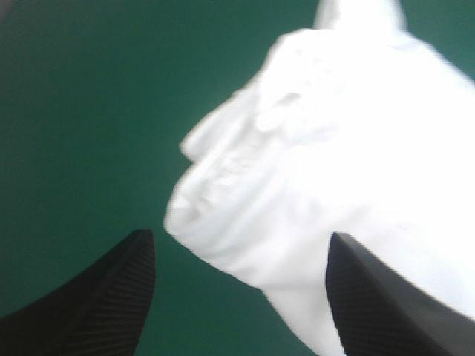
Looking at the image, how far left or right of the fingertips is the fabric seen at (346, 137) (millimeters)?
72 millimeters right
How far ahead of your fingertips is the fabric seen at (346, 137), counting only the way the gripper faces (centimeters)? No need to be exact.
13 centimeters
